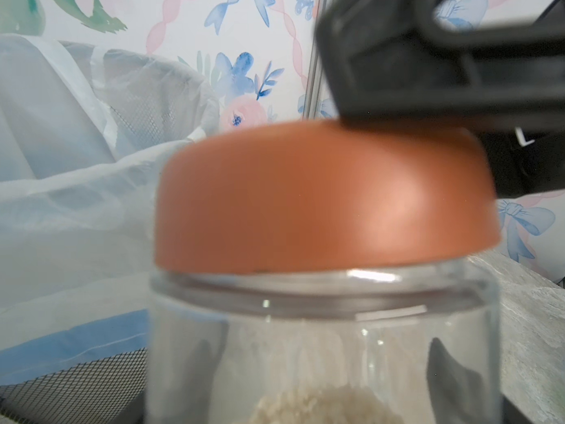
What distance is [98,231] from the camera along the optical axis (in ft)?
0.416

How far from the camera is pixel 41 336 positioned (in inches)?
5.85

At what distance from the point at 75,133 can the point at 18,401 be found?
0.662 ft

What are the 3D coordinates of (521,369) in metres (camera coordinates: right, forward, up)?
(0.339, 0.347, -0.210)

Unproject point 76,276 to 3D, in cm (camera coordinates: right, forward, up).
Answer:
(-9.0, 13.6, -2.7)

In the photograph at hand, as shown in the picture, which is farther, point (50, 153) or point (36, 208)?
point (50, 153)

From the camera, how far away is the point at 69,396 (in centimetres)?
23.6

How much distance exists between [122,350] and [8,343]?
0.046 meters

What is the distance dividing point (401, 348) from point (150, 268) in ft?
0.397

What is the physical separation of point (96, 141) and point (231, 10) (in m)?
0.388

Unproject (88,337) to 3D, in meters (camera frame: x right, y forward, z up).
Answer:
(-0.097, 0.156, -0.060)

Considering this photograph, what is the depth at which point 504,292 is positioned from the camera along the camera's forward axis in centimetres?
44.3

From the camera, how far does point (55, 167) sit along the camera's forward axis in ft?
0.930

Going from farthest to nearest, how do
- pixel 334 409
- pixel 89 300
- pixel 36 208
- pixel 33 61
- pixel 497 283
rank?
pixel 497 283 → pixel 33 61 → pixel 89 300 → pixel 36 208 → pixel 334 409

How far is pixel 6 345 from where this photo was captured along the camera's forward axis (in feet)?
0.480

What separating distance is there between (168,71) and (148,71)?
22 millimetres

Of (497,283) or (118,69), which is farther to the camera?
(497,283)

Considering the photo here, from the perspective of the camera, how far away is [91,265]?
0.135 m

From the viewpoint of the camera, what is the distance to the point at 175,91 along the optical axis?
265 millimetres

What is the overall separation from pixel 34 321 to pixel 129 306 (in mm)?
37

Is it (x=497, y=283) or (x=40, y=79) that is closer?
(x=40, y=79)

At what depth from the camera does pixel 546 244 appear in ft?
1.657

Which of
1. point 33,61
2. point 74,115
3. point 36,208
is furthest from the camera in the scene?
point 74,115
